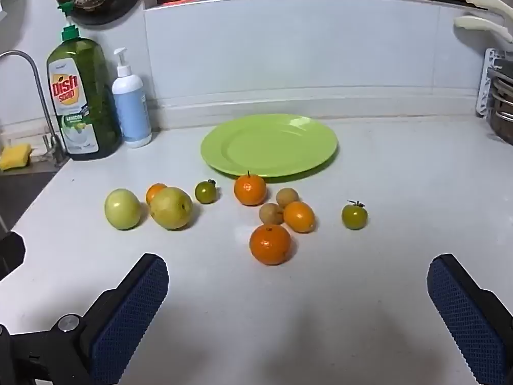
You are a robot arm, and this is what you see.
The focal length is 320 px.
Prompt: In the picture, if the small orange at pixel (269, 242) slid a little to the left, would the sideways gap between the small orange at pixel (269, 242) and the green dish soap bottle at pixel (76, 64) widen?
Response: no

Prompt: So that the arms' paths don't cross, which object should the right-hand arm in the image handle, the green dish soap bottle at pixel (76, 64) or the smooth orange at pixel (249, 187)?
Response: the smooth orange

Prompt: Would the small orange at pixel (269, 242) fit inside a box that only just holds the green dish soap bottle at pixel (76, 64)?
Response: yes

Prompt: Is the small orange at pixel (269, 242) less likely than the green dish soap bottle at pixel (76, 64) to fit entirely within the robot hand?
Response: no

